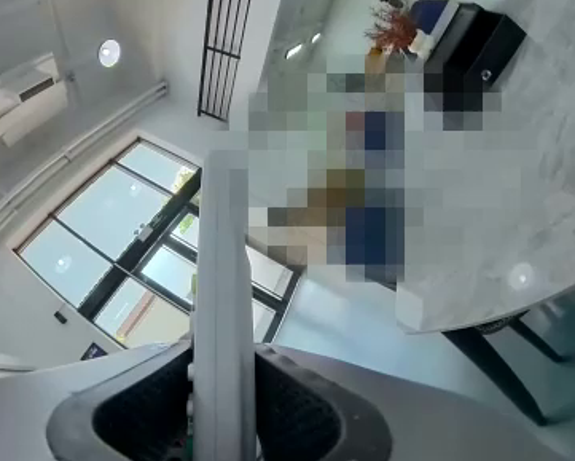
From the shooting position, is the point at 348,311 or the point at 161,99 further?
the point at 161,99

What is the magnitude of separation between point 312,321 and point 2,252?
4.97m

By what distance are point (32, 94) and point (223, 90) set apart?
3429 mm

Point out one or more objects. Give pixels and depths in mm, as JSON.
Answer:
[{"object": "remote", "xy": [223, 303], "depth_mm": 92}]

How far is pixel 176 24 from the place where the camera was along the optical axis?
10.668 ft

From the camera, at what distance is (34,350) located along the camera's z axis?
175.0cm

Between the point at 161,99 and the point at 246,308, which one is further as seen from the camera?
the point at 161,99

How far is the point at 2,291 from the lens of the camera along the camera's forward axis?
179.2 centimetres

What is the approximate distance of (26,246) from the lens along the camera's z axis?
2.41 metres

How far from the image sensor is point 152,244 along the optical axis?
3.33 meters

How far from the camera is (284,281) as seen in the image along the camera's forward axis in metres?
3.92

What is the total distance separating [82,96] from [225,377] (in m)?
5.53

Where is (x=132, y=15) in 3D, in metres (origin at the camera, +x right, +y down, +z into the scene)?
(-2.642, -4.205, 3.006)

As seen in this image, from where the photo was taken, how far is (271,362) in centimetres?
8.6

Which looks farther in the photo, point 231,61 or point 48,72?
point 231,61

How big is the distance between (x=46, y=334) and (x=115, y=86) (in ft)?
16.16

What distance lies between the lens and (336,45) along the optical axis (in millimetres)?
4961

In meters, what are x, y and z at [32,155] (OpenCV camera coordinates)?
(-4.311, -1.357, 2.576)
